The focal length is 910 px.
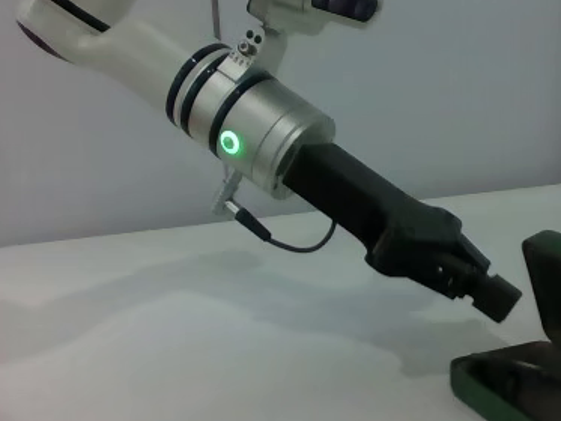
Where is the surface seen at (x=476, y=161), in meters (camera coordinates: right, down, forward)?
(0.197, -0.049, 0.905)

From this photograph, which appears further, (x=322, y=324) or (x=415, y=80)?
(x=415, y=80)

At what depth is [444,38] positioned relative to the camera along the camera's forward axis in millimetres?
862

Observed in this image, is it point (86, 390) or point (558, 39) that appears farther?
point (558, 39)

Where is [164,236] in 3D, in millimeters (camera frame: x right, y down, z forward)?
(-95, 22, 762)

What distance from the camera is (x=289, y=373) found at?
50.6 cm

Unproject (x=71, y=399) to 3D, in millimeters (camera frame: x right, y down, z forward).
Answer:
(-108, 98, 486)

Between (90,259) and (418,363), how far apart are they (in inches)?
11.79

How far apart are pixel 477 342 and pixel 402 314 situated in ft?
0.197

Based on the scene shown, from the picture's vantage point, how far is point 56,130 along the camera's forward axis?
0.759 metres

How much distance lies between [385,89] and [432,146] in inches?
3.07

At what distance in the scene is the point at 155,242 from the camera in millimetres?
748

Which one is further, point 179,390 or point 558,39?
point 558,39

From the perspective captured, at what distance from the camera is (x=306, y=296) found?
0.621 meters

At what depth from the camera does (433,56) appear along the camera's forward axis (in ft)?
2.831

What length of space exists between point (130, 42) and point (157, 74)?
0.024m

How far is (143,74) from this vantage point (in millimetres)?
516

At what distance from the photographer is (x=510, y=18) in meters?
0.878

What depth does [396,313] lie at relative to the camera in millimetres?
586

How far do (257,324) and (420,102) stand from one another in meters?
0.373

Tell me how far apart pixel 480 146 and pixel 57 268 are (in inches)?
17.13
